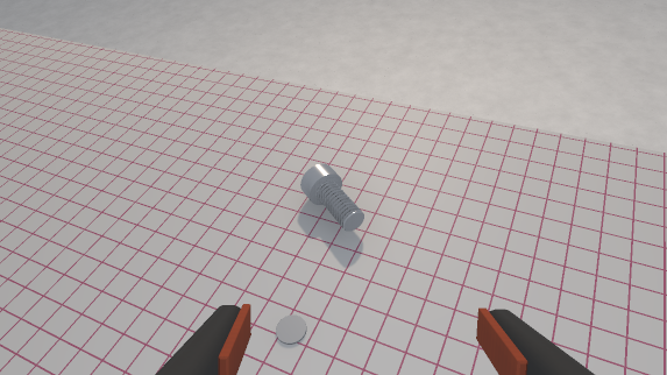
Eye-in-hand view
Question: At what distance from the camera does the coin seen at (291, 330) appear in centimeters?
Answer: 31.4

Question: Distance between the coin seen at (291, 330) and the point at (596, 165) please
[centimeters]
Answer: 28.4

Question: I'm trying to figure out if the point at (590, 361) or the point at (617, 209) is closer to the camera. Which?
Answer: point at (590, 361)

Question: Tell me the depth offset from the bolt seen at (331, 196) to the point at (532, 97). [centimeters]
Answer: 116.5

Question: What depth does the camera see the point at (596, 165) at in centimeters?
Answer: 39.3

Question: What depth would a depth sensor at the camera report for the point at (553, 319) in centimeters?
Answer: 30.3

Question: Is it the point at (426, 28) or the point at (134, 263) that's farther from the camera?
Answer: point at (426, 28)

